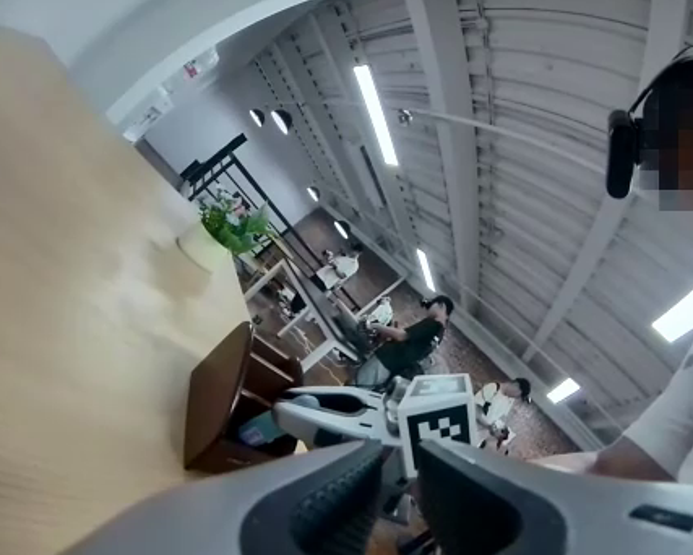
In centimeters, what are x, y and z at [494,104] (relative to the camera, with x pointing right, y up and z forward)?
(106.0, 142.0, 154.2)

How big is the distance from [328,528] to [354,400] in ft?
0.664

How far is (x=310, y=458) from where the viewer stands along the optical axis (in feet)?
0.258

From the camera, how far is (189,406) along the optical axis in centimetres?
27.1

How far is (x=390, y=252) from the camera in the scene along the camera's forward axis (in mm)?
4212

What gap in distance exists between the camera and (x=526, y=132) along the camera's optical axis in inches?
56.44

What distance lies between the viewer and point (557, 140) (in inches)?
48.96

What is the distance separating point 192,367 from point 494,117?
2.358m

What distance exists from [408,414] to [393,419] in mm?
37

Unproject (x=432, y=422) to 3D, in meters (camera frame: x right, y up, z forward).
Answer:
(0.067, -0.118, 0.167)

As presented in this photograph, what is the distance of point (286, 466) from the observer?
73 millimetres

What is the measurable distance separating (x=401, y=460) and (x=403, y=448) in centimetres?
1.3

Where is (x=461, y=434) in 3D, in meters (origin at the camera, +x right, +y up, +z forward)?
(0.093, -0.132, 0.164)

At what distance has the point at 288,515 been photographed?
0.053 metres

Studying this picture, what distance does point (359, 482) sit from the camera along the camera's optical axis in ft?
0.255

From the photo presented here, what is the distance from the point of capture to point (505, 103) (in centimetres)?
144.3

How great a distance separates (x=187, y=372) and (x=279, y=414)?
7.91 inches
